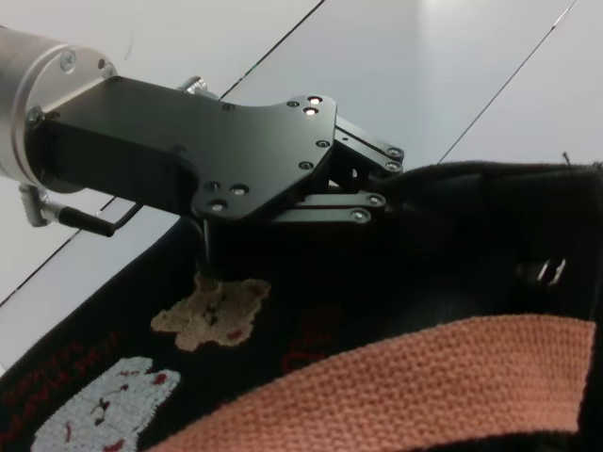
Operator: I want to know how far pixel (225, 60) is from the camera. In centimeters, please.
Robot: 90.7 cm
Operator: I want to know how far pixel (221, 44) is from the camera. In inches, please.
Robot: 35.2 in
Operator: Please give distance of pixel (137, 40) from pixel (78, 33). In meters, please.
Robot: 0.083 m
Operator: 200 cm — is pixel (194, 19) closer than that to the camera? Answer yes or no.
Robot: yes
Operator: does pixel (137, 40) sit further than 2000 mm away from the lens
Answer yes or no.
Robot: no
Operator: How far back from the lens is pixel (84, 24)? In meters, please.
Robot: 0.745 m
